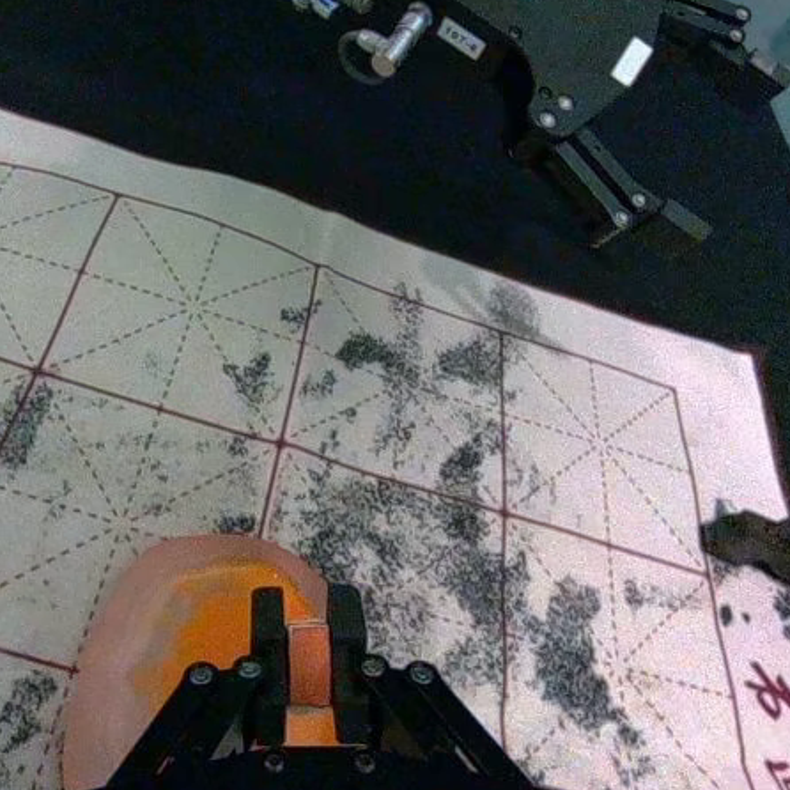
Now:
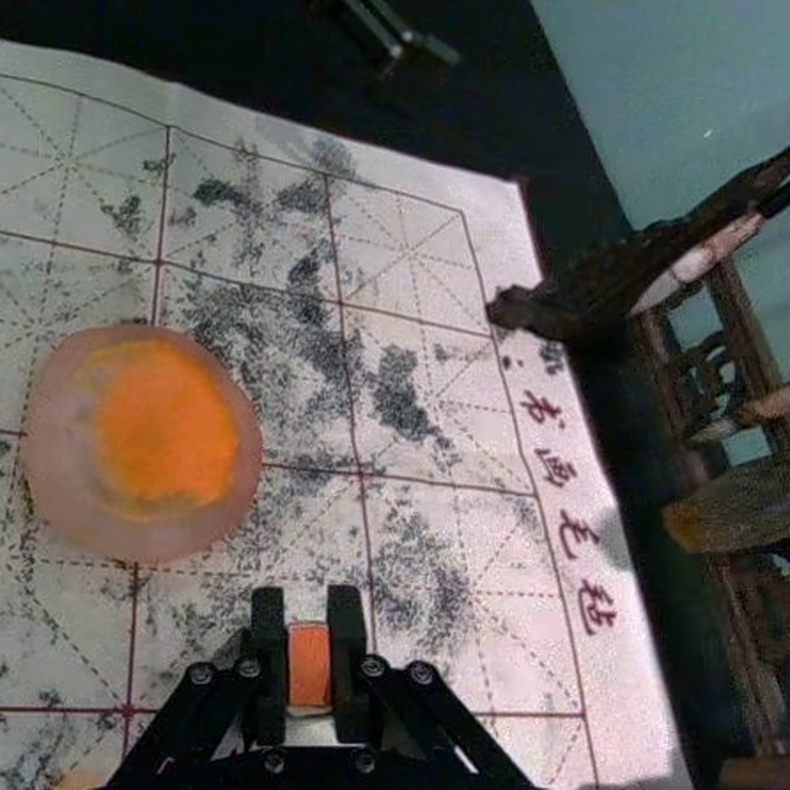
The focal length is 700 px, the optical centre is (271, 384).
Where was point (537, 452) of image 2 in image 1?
[768, 767]
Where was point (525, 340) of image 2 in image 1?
[754, 583]
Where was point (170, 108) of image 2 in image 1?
[323, 244]
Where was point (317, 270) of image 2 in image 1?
[479, 463]
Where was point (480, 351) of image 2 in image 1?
[690, 595]
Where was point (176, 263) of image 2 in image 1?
[302, 445]
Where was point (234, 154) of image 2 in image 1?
[393, 302]
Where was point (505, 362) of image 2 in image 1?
[724, 614]
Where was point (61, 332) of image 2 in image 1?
[147, 530]
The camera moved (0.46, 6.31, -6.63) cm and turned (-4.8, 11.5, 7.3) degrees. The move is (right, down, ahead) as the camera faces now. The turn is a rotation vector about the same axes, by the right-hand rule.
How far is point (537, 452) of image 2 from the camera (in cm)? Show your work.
Same point in image 1: (768, 767)
Lens distortion: small
Without the rotation = (768, 767) rotated by (4.8, -11.5, -7.3) degrees = (602, 609)
Parallax in y = 609 - 452 = 157 px
Pixels from centre = 609 - 384 = 225 px
Depth = (focal length · move down - pixels from centre · move ahead) / parallax = (700 · 6.31 - 225 · (-6.63)) / 157 = (4417 - (-1491.75)) / 157 = 5908.75 / 157 = 37.6 cm
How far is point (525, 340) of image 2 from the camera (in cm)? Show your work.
Same point in image 1: (754, 583)
Lens distortion: small
Without the rotation = (754, 583) rotated by (4.8, -11.5, -7.3) degrees = (579, 457)
Parallax in y = 457 - 340 = 117 px
Pixels from centre = 457 - 384 = 73 px
Depth = (focal length · move down - pixels from centre · move ahead) / parallax = (700 · 6.31 - 73 · (-6.63)) / 117 = (4417 - (-483.99)) / 117 = 4900.99 / 117 = 41.9 cm
